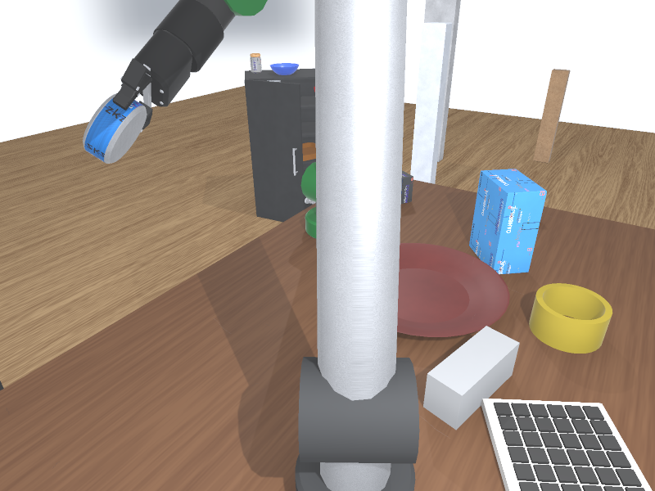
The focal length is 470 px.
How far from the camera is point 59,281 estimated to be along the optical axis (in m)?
2.221

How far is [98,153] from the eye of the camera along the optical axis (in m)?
0.556

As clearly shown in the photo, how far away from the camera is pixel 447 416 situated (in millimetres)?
508

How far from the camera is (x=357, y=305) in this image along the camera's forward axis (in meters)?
0.339

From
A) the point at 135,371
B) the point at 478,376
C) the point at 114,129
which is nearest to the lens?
the point at 478,376

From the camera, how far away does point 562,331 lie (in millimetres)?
601

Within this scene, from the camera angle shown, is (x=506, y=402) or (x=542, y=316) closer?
(x=506, y=402)

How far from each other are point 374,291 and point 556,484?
0.272 m

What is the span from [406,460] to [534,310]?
36.3 cm

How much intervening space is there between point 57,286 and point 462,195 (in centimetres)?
193.7

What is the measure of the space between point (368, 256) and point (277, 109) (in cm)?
223.9

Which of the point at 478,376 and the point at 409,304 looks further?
the point at 409,304

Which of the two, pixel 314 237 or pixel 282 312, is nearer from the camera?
pixel 282 312

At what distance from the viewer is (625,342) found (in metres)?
0.626

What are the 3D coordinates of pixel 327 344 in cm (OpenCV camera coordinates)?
(0.0, 7.6, 35.9)

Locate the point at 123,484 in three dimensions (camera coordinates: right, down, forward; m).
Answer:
(-0.197, 0.231, 0.453)

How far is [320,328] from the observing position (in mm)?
365

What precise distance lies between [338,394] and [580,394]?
34.8 centimetres

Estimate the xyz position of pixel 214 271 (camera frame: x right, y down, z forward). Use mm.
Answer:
(-192, 44, 793)

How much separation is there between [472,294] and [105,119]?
0.554 metres

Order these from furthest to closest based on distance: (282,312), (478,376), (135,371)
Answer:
(282,312) > (135,371) > (478,376)

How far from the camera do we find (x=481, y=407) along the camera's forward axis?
53.2 cm

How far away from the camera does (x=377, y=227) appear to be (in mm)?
329
